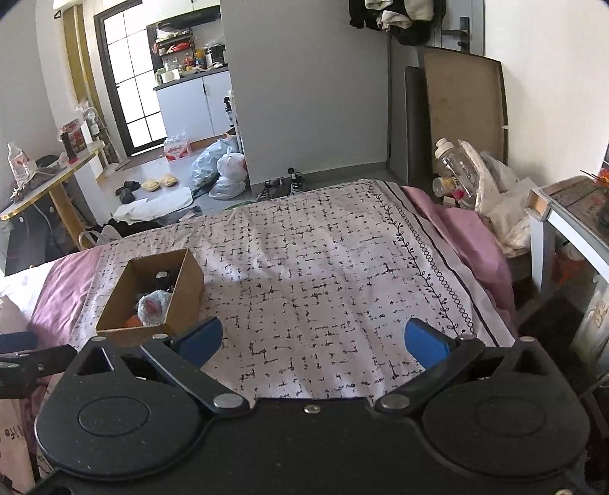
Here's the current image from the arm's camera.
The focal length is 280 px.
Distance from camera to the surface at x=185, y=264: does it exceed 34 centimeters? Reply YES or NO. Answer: YES
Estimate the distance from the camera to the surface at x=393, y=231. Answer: 60.6 centimeters
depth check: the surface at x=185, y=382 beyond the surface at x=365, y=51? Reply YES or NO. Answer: NO
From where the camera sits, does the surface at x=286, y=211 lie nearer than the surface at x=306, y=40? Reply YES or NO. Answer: YES
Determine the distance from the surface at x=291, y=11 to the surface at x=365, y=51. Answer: 47.7 centimeters
